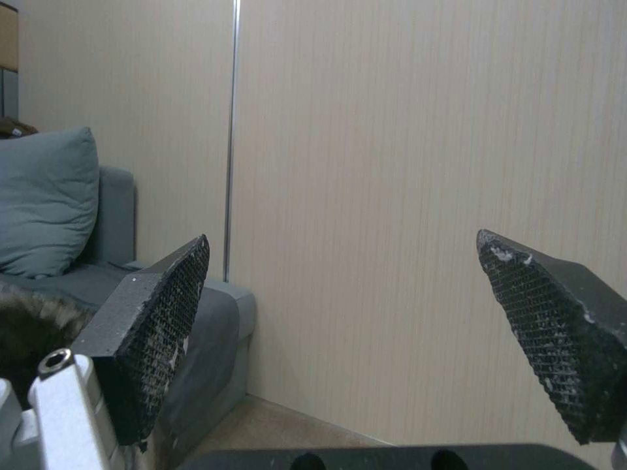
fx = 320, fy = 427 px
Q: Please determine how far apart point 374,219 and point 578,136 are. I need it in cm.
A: 43 cm
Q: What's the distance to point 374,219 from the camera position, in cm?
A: 81 cm
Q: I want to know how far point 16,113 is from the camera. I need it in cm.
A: 142 cm
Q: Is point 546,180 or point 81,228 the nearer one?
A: point 546,180
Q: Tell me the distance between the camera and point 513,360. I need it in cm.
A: 71 cm
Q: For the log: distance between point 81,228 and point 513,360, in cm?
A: 120 cm
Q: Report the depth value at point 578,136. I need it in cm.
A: 63 cm
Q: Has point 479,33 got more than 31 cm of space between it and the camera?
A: yes
